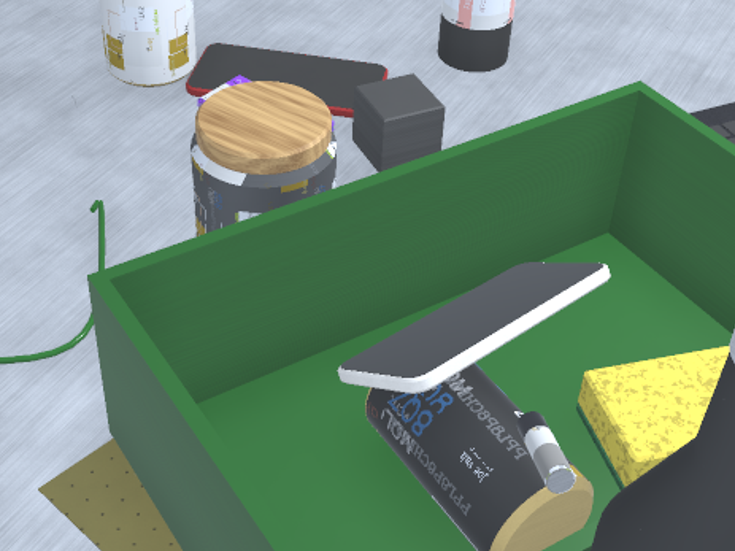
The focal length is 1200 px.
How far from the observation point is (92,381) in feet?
2.36

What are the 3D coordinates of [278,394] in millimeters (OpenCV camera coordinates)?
(-53, 71, 714)

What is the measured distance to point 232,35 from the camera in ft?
3.38

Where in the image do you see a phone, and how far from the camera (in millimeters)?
(288, 69), 979 millimeters

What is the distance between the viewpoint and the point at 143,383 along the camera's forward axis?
585mm

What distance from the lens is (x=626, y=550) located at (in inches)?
15.82

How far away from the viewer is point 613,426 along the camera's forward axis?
26.22 inches

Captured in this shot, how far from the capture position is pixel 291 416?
0.70 m

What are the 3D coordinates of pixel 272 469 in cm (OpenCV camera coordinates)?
(-5.3, 10.8, 67.2)

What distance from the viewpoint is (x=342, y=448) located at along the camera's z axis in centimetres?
68.5

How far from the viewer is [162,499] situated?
2.072 feet

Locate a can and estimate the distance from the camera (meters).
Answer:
[478, 466], 0.603 meters

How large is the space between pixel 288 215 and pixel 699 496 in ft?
1.08
